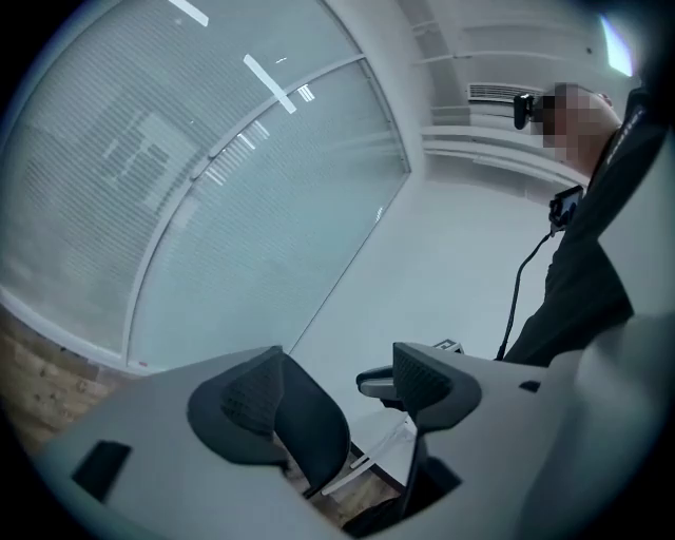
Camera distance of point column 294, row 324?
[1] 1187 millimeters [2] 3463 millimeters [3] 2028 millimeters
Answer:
[1] 1187 millimeters
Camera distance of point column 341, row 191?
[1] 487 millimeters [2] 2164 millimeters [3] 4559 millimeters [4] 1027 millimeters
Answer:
[4] 1027 millimeters
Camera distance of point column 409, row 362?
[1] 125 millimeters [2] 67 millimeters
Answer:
[2] 67 millimeters
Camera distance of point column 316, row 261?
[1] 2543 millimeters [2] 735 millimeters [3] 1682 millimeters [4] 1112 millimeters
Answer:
[4] 1112 millimeters
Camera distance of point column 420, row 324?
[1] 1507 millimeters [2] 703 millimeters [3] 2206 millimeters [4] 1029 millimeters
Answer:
[4] 1029 millimeters
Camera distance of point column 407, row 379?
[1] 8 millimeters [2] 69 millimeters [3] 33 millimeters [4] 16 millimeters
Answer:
[2] 69 millimeters
